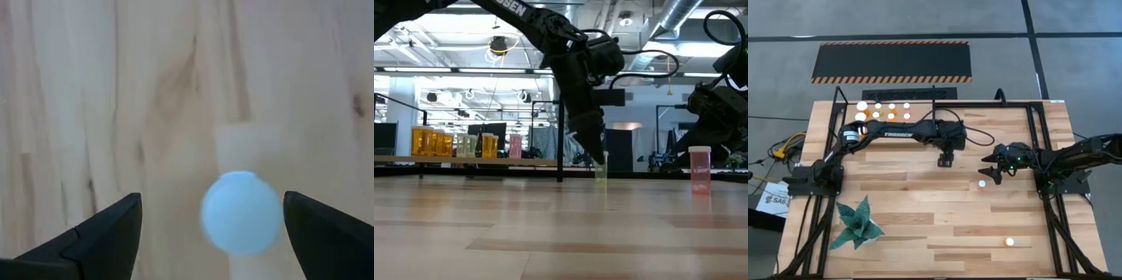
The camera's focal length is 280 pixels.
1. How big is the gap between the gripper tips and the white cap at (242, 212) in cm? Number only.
2.2
